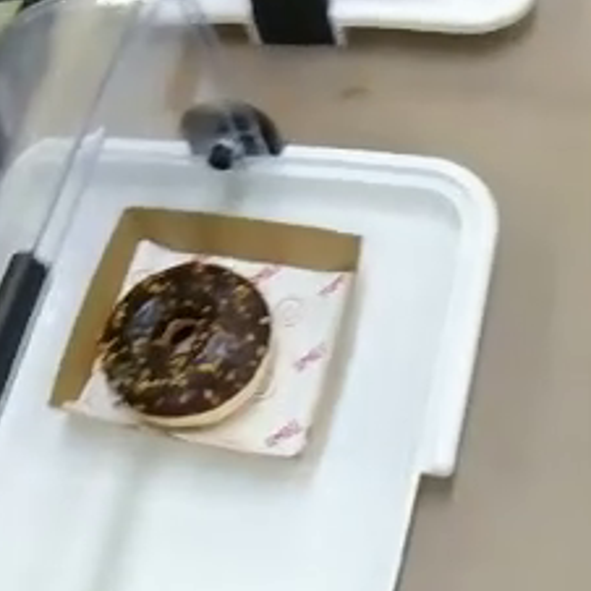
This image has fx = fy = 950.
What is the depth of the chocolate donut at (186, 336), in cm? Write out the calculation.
True size ≈ 9.2 cm
Opposite edges: (100, 343), (270, 343)
Size in the image = 270 - 100 = 170 px
Depth = focal length × true size / size in the image = 950 × 9.2 / 170 = 51.4 cm
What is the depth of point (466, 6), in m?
0.564
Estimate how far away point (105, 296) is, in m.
0.522
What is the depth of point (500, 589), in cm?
43.7
